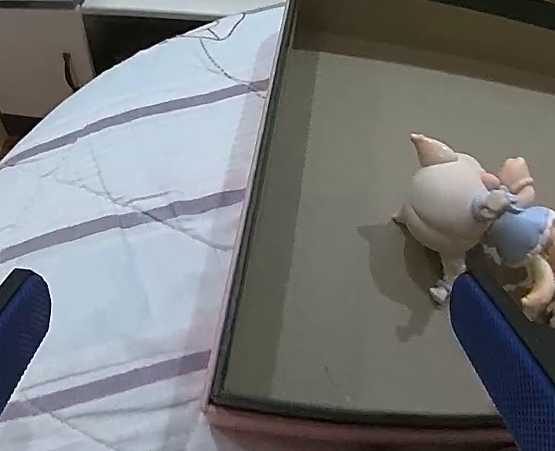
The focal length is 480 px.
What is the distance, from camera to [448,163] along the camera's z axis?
18.1 centimetres

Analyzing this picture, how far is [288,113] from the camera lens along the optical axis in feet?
0.82

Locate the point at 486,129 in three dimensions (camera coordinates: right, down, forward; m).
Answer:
(0.121, -0.051, 0.257)

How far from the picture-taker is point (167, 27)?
2.685 ft

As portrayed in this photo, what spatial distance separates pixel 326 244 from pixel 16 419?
15.0cm

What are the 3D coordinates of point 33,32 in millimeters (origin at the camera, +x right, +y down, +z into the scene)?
(-488, -369, 816)

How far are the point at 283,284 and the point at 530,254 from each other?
0.338 feet

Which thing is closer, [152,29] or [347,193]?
[347,193]

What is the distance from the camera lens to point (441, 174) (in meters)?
0.18

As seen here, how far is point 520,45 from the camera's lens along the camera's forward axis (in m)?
0.26

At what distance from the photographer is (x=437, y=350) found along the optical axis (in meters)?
0.19

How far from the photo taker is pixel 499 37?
262 millimetres

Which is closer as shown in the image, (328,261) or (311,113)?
(328,261)

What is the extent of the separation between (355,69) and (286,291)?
14.5 centimetres

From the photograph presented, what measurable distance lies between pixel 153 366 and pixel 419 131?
178 mm

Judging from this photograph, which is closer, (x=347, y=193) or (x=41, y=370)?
(x=41, y=370)

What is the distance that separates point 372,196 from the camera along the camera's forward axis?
0.23 metres
